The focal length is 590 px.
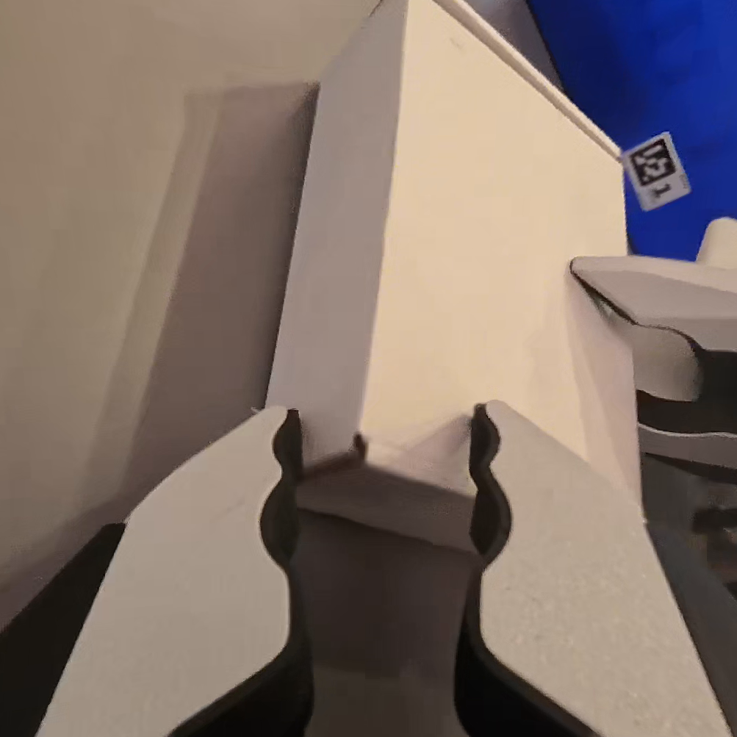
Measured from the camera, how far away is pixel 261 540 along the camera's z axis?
3.37 inches

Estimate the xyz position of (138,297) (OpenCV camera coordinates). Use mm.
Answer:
(-58, -16, 157)

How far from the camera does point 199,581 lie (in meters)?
0.078

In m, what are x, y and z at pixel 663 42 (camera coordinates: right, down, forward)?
(0.165, -0.176, 0.358)

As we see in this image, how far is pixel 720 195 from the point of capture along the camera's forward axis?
1.239 feet

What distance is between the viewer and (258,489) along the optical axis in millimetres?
97

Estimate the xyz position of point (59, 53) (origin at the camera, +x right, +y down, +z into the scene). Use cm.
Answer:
(-7.5, -7.5, 16.2)

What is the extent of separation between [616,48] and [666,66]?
1.19 inches

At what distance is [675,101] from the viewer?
369mm

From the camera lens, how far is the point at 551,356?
0.555ft

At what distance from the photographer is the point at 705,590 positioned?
0.075 meters

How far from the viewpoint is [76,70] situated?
16.4cm

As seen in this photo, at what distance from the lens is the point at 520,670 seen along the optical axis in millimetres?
64
